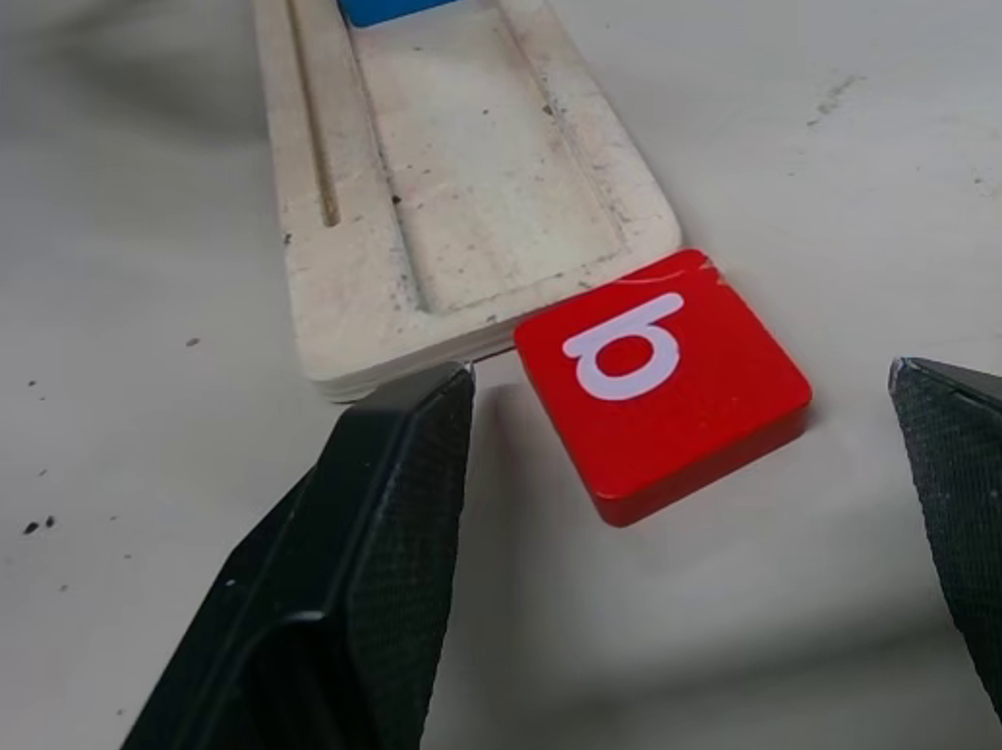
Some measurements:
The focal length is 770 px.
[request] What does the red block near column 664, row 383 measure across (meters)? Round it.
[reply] 0.03 m
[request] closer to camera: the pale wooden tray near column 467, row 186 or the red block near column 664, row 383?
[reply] the red block
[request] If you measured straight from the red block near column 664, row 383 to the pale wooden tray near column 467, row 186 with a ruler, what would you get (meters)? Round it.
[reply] 0.06 m
